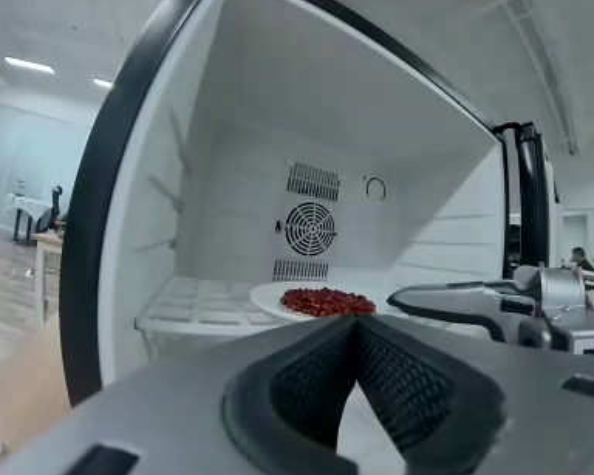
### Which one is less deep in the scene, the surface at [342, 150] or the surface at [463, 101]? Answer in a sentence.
The nearer to the camera, of the surface at [342, 150] and the surface at [463, 101], is the surface at [463, 101].

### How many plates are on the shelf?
There is one plate on the shelf.

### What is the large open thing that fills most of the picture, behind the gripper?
It is an open refrigerator with a white interior.

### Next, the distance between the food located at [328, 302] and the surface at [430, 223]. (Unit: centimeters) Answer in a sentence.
A straight line from the food located at [328, 302] to the surface at [430, 223] would be 24.3 cm long.

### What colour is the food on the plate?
Dark red

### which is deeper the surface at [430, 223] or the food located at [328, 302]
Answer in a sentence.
Measured from the camera, the farther of the surface at [430, 223] and the food located at [328, 302] is the surface at [430, 223].

